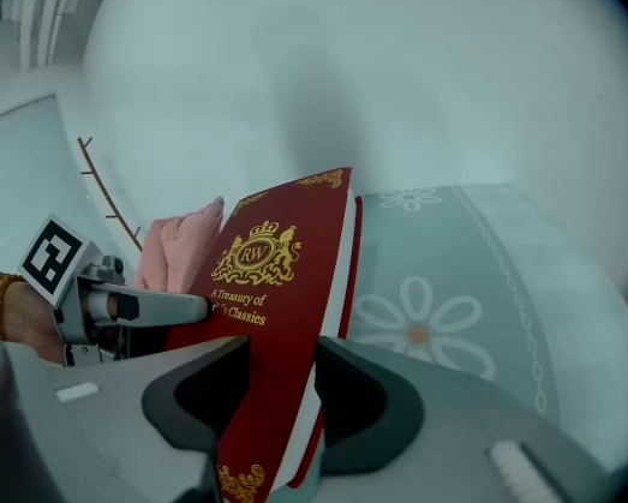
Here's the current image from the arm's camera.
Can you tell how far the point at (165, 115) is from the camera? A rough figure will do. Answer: 54 cm, roughly.
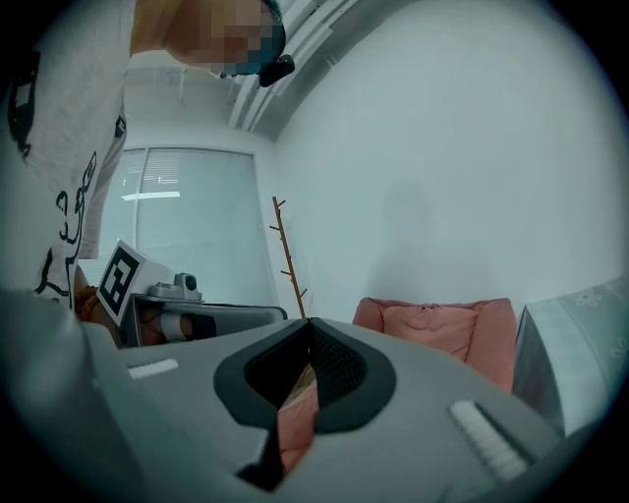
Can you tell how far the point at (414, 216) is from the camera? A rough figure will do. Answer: 67 cm, roughly.
